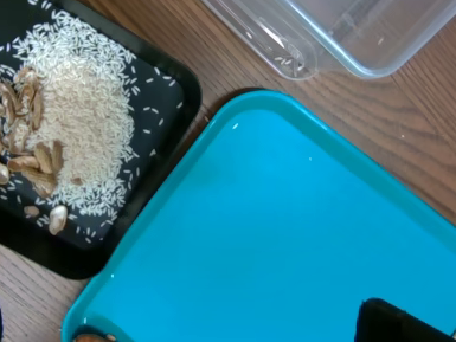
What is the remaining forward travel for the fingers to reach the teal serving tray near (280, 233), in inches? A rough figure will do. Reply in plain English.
I'd say 8 in.

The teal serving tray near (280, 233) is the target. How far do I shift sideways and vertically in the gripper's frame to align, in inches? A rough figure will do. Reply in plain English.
It's 4 in to the right and 5 in down in the gripper's frame.

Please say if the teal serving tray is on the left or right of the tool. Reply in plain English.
Right, as far as I can tell.

